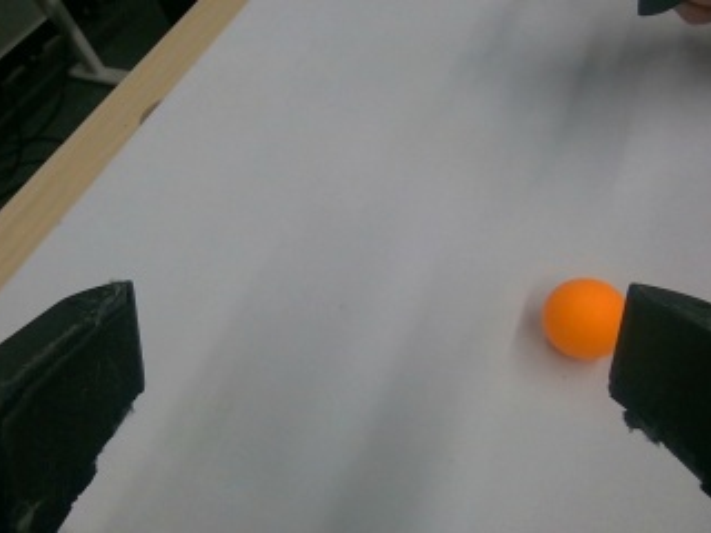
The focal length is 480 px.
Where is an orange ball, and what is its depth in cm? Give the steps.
Location: (583, 309)
Opposite edges: (574, 355), (589, 279)
Apparent size = sqrt((589 - 574)^2 + (355 - 279)^2) = 77 px
Actual size ≈ 3.8 cm
Distance from the camera = focal length * actual size / apparent size = 480 * 3.8 / 77 = 23.7 cm
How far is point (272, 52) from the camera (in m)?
0.457
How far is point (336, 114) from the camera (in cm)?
39.4
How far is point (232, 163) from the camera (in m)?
0.385
